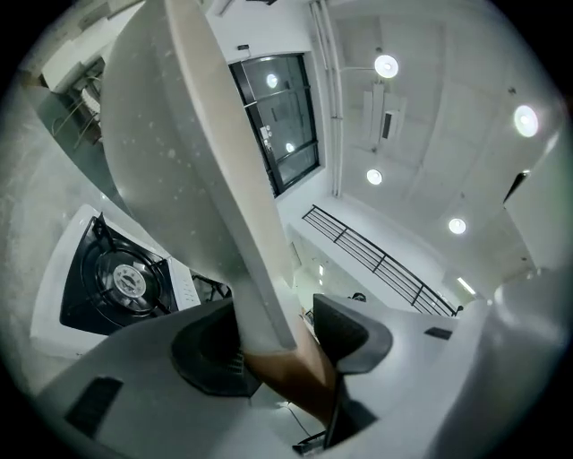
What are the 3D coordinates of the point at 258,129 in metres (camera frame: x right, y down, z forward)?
(-0.524, -2.116, 2.488)

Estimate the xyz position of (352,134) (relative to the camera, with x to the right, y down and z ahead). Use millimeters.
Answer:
(2099, -2848, 3363)

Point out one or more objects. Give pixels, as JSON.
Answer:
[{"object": "burner", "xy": [117, 281]}, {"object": "pan", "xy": [152, 135]}]

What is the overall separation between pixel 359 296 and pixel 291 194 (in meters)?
3.13

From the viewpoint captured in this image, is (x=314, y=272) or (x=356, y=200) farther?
(x=314, y=272)

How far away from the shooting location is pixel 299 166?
13.137ft

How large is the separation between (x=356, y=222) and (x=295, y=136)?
3364mm

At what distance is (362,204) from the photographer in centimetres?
470.8

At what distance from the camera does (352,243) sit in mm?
4012

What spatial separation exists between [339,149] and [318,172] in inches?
39.74

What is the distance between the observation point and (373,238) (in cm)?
394.6

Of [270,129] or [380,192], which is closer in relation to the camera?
[270,129]

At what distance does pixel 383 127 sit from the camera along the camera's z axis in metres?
2.32

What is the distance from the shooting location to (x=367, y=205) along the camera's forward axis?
15.277 feet

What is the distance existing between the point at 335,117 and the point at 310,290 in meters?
6.76

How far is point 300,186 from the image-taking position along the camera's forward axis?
13.053 feet

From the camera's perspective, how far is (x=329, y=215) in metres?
4.64
